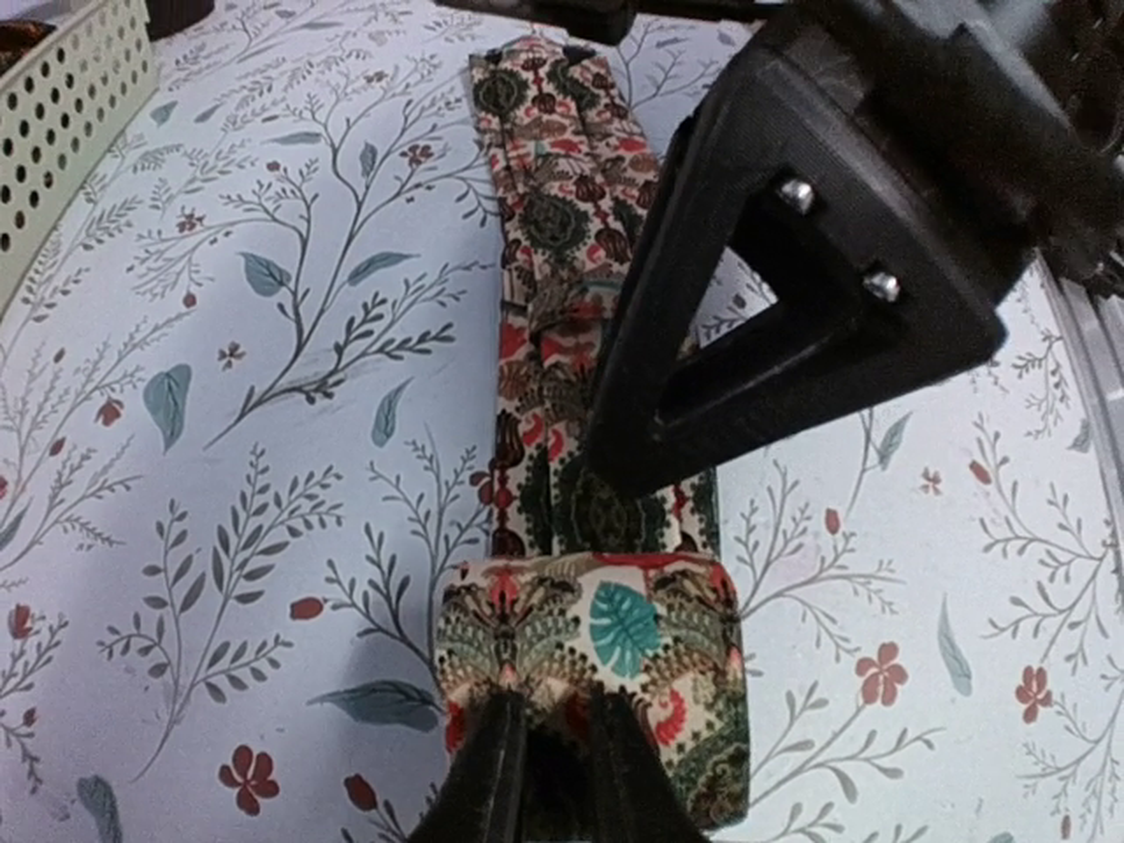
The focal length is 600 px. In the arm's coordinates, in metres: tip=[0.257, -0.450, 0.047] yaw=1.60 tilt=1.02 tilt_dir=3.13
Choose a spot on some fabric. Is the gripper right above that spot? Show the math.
Fabric: pixel (638, 619)
Where the gripper would land: (546, 728)
Error right in the picture ≈ 0.012 m
Error up in the picture ≈ 0.016 m
Picture right, in the arm's axes = (cos(yaw), sin(yaw)) = (cos(1.60), sin(1.60)) = (-0.029, 1.000)
Picture up, in the arm's axes = (-sin(yaw), cos(yaw)) = (-1.000, -0.029)
Move = error right × picture right + error up × picture up = 0.012 × (-0.029, 1.000) + 0.016 × (-1.000, -0.029) = (-0.016, 0.012) m
New position = tip + move = (0.257, -0.450) + (-0.016, 0.012) = (0.241, -0.438) m
Length of the move = √((-0.016)² + 0.012²) = 0.02000 m
Lined up (within 0.02 m)? 0.02000 ≥ 0.02, so no
